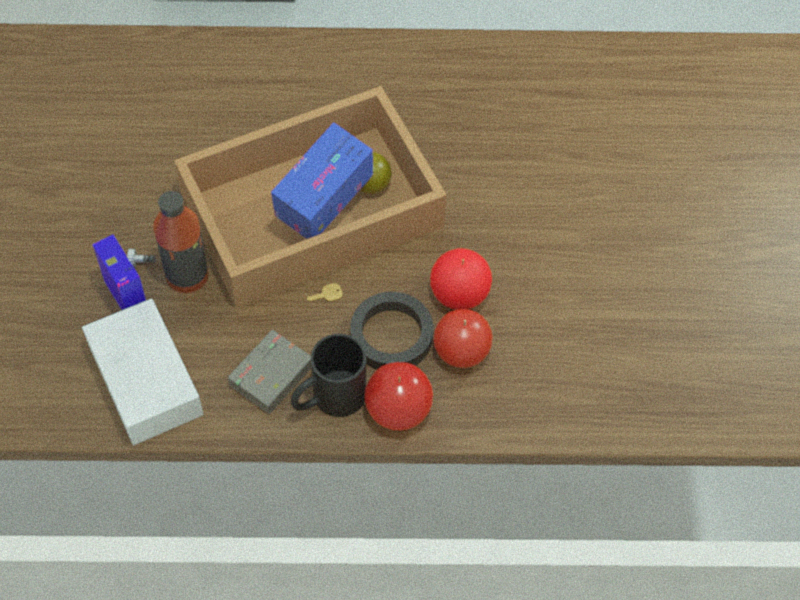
* **depth reading for the bolt seen at (139, 258):** 5.8 ft
* **pixel (125, 385) camera range:** 5.3 ft
* **the box seen at (143, 371) camera range:** 5.4 ft
* **distance from camera to pixel (309, 408):** 5.4 ft
* **pixel (548, 395) camera distance:** 5.5 ft
* **viewer distance to the key seen at (328, 293):** 5.7 ft
